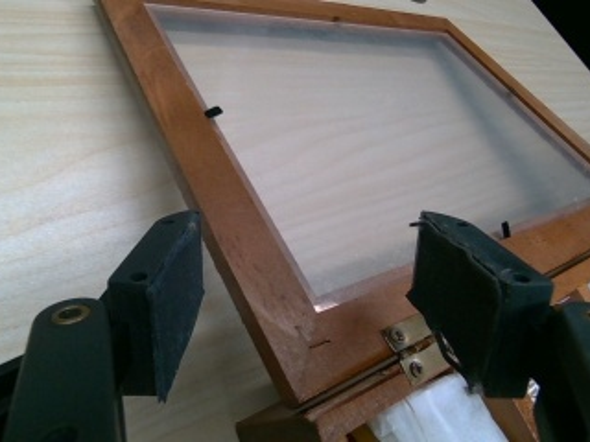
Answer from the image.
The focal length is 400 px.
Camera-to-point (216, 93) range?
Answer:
about 19.0 cm
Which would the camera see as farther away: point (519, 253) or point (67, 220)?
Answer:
point (519, 253)
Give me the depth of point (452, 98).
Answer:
about 29.4 cm
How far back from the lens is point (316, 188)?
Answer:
about 19.1 cm
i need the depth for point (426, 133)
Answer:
about 25.6 cm
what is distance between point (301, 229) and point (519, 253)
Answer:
about 8.5 cm
